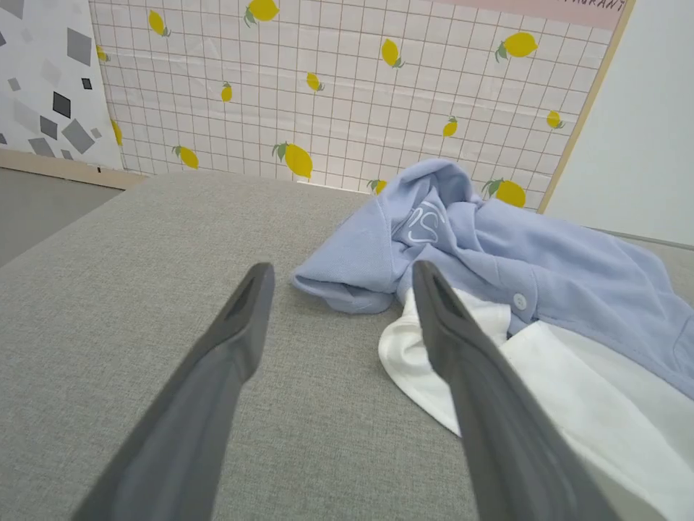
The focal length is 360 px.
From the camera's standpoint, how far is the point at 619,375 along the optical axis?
217 mm

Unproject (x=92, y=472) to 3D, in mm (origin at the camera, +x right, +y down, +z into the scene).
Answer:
(-131, 109, 173)

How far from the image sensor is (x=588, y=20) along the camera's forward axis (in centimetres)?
72.7

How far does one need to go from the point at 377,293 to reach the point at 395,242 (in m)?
0.046

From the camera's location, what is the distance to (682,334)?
28.6 centimetres

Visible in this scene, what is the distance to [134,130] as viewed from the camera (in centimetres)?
99.1

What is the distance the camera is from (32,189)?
1.076m

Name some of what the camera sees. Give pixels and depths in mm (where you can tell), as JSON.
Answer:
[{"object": "garment", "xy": [519, 261]}, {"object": "grey-speckled panel", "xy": [26, 79], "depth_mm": 937}, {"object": "lemon-patterned tiled panel", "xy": [337, 86], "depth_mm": 860}]

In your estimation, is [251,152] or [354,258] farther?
[251,152]

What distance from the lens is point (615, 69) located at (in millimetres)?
886

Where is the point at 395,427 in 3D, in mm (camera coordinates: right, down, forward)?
(28, 97, 209)

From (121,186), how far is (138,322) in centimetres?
108.1

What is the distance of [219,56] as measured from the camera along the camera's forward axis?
849mm

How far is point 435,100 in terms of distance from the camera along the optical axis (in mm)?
853

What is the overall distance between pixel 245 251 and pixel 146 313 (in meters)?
0.101

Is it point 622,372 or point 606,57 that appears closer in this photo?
point 622,372

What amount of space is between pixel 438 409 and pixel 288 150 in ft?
2.893

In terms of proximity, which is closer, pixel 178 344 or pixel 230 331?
pixel 230 331
